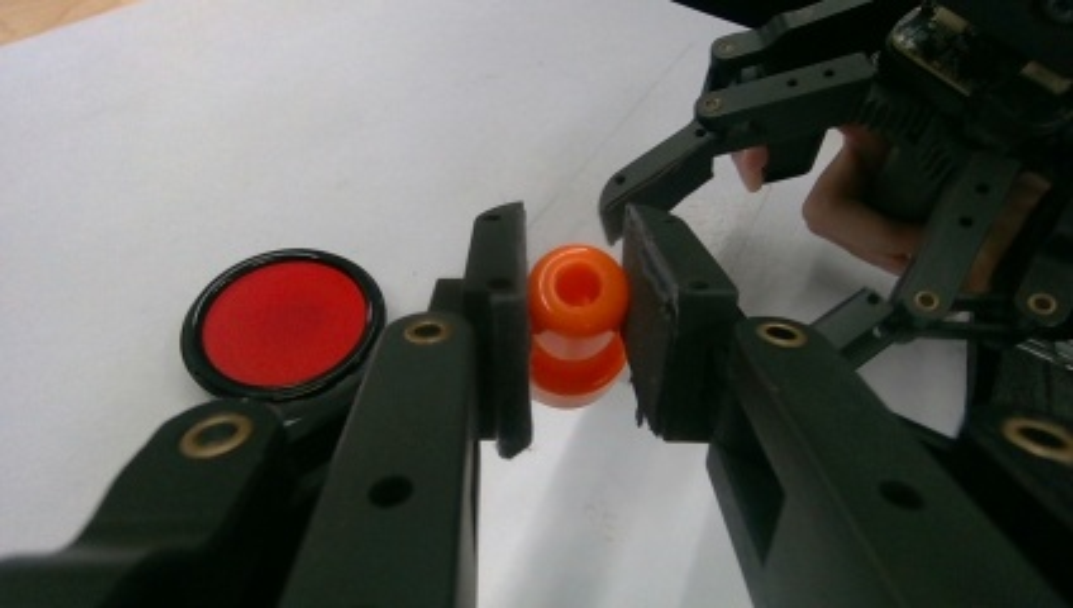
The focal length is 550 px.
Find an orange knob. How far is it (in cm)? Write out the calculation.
Pixel: (578, 292)
Endpoints: (578, 247), (578, 406)
Span in pixels = 406 - 247 = 159 px
Real span: about 3.4 cm
Depth = focal length * real span / span in pixels = 550 * 3.4 / 159 = 11.8 cm
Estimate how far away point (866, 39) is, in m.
0.163
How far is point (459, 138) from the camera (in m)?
0.294
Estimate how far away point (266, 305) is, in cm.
19.8
